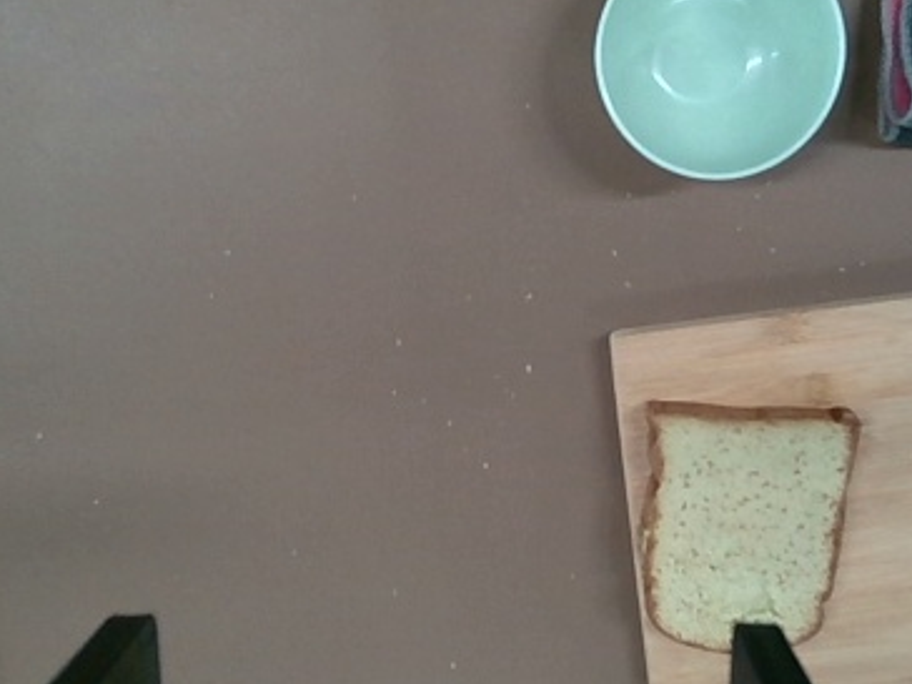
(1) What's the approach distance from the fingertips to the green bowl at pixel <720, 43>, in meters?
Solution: I'd say 0.355 meters.
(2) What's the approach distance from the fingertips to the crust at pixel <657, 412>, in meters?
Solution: I'd say 0.357 meters.
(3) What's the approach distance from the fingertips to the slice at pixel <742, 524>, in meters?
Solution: I'd say 0.358 meters.
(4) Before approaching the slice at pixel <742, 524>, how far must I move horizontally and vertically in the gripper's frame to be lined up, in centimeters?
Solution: The alignment correction needed for the slice at pixel <742, 524> in the end effector's frame is 13.8 centimeters to the right and 11.1 centimeters down.
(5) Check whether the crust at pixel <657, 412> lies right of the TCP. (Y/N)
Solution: Y
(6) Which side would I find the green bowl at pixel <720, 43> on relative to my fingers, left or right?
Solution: Right.
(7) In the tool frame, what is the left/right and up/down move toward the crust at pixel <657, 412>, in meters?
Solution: To center the crust at pixel <657, 412> on the tool axis, the gripper moves 0.090 meters to the right and 0.047 meters down.
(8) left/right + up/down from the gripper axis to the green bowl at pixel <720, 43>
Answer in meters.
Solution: Move 0.119 meters to the right and 0.148 meters up.
